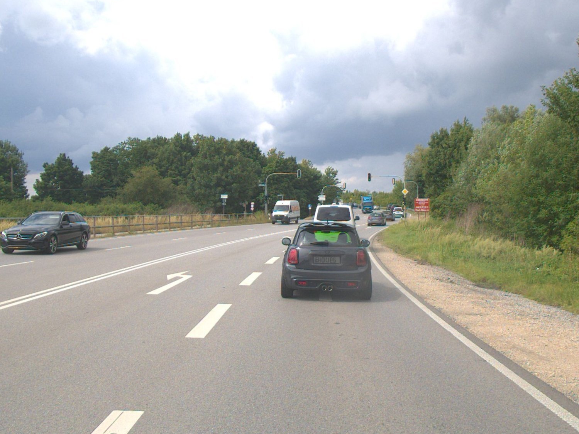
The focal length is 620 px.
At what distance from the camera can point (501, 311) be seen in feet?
36.7

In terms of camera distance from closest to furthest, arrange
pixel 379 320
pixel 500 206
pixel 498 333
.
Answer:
pixel 498 333 < pixel 379 320 < pixel 500 206

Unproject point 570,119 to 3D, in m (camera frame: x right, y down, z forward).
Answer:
(7.97, -2.63, 17.60)

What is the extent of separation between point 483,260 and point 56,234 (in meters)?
15.3

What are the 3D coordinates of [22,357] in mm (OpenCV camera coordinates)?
(-2866, 1434, 6717)

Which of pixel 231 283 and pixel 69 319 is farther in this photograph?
pixel 231 283

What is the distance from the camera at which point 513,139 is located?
3699 centimetres

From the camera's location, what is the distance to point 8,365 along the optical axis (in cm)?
639

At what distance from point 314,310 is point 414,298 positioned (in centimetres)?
256

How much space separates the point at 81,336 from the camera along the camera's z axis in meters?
7.80

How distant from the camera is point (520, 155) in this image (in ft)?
104

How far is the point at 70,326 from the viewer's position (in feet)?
27.5

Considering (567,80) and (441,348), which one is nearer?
(441,348)

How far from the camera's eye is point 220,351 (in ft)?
23.2

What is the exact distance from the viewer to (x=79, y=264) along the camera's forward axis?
1837cm

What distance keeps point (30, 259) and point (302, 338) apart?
1514cm

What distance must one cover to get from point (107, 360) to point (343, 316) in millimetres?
4097

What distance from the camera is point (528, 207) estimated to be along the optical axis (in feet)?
87.9

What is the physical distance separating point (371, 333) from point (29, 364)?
4211mm

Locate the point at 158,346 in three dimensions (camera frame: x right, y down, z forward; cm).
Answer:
(-153, 145, 733)

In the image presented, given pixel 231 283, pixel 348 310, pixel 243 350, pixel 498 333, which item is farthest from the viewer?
pixel 231 283

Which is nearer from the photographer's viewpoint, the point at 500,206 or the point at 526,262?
the point at 526,262

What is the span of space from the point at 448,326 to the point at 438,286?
5.98 metres
